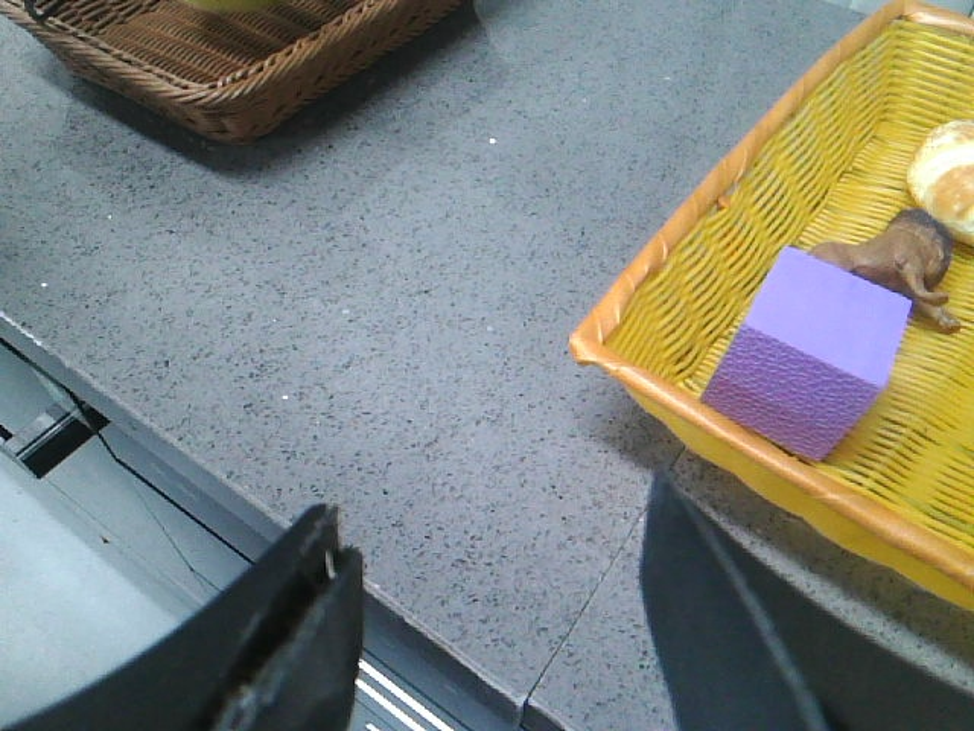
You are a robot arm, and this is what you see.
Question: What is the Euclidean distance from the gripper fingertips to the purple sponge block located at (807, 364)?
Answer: 9.2 inches

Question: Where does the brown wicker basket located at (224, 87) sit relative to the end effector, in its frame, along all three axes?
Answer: 6.0 inches to the left; 2.3 inches up; 14.1 inches forward

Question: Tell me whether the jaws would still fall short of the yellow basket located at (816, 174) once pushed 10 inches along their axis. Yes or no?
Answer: yes

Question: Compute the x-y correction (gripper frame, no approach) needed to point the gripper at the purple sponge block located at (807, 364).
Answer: 5.1 inches to the right; 1.7 inches down

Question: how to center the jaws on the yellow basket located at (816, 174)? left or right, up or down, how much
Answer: 7.8 inches to the right; 0.3 inches up

